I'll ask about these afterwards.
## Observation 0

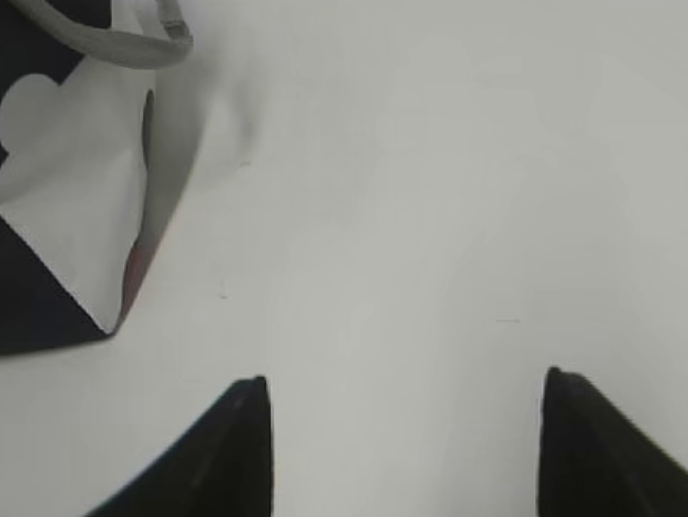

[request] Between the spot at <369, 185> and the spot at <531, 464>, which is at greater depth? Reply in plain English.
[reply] The spot at <369, 185> is the more distant one.
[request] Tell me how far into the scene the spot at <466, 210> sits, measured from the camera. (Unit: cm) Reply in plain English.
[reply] The camera is 44.3 cm from the spot at <466, 210>.
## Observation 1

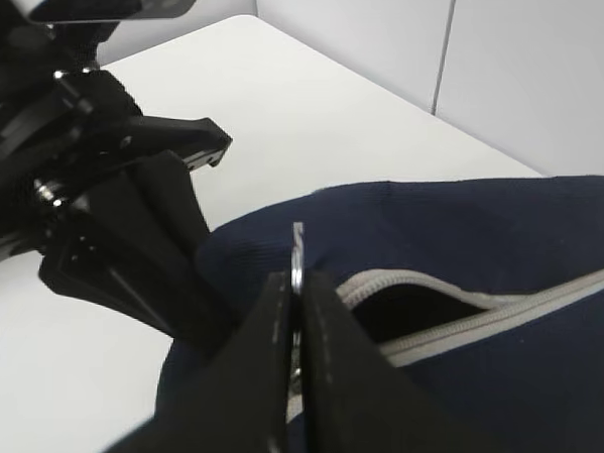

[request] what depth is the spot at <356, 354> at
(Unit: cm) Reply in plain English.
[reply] Maybe 8.3 cm.
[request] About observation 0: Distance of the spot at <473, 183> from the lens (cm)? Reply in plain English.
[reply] That's 45.5 cm.
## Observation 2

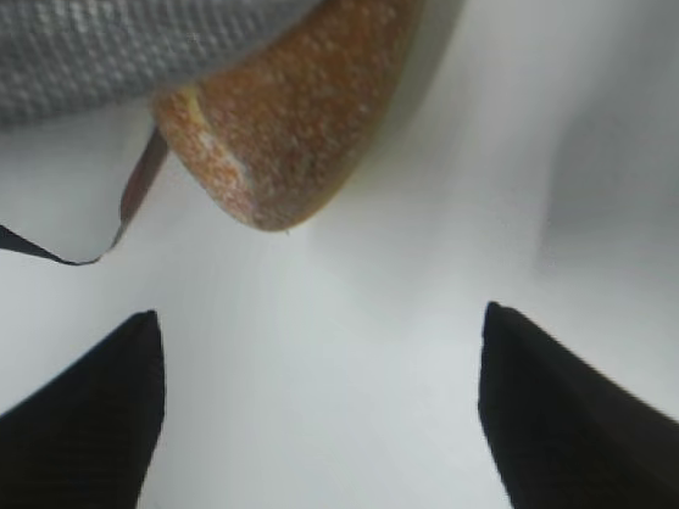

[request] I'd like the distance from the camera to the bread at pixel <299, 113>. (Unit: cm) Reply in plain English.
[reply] I'd say 11.8 cm.
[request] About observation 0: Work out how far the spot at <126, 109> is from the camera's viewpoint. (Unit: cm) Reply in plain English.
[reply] The camera is 42.9 cm from the spot at <126, 109>.
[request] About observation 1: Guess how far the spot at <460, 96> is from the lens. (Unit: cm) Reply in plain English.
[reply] Somewhere near 59.1 cm.
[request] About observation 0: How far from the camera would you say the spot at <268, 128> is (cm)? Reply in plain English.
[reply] Somewhere near 50.8 cm.
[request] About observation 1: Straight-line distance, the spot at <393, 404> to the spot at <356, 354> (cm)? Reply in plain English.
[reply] Close to 1.5 cm.
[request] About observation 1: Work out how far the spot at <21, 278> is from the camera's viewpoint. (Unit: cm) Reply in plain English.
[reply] Somewhere near 47.6 cm.
